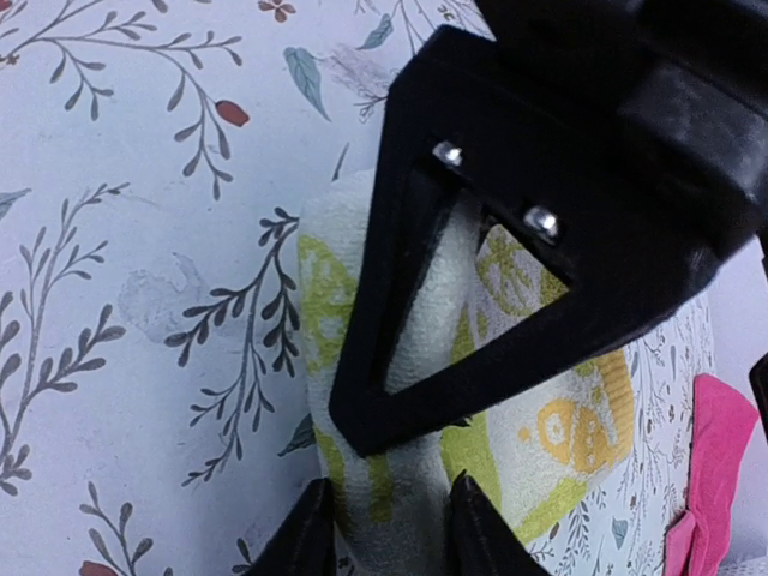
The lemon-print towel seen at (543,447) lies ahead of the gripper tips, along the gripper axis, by 3 centimeters.
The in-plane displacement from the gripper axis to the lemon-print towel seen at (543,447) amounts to 6 centimeters to the right and 2 centimeters down.
